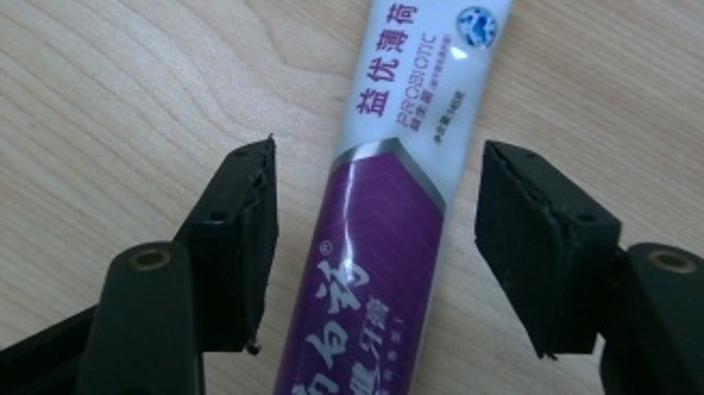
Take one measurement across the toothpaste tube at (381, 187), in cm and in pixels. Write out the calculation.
Physical size: about 3.4 cm
Opposite edges: (331, 175), (448, 204)
Size in the image = sqrt((448 - 331)^2 + (204 - 175)^2) = 121 px
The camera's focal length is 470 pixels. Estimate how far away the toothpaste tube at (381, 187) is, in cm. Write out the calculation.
Depth = focal length * physical size / size in the image = 470 * 3.4 / 121 = 13.2 cm
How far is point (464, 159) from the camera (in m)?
0.14
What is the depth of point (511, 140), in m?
0.14
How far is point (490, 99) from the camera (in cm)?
14.7
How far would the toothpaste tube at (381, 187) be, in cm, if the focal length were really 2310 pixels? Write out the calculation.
Depth = focal length * physical size / size in the image = 2310 * 3.4 / 121 = 64.9 cm
